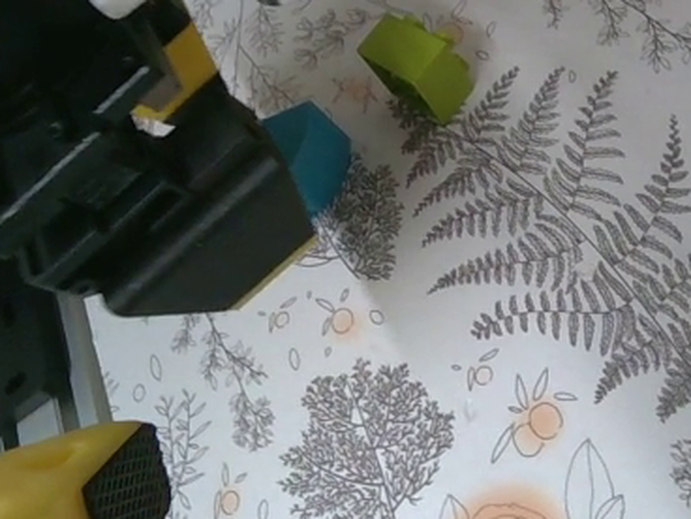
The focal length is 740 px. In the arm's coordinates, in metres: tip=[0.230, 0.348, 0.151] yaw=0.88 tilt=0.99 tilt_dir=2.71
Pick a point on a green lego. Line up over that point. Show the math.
Green lego: pixel (415, 61)
Spot straight below the gripper: (617, 516)
Gap right in the picture: about -0.046 m
Gap up in the picture: about 0.146 m
Picture right, in the arm's axes = (cos(yaw), sin(yaw)) = (cos(0.88), sin(0.88)) = (0.637, 0.771)
Picture up, in the arm's axes = (-sin(yaw), cos(yaw)) = (-0.771, 0.637)
Move = gap right * picture right + gap up * picture up = -0.046 * (0.637, 0.771) + 0.146 * (-0.771, 0.637) = (-0.142, 0.058) m
Goal = tip + move = (0.230, 0.348) + (-0.142, 0.058) = (0.088, 0.406) m
Length of the move = sqrt((-0.142)^2 + 0.058^2) = 0.153 m
Lined up to begin with (within 0.02 m)? 0.153 >= 0.02, so no
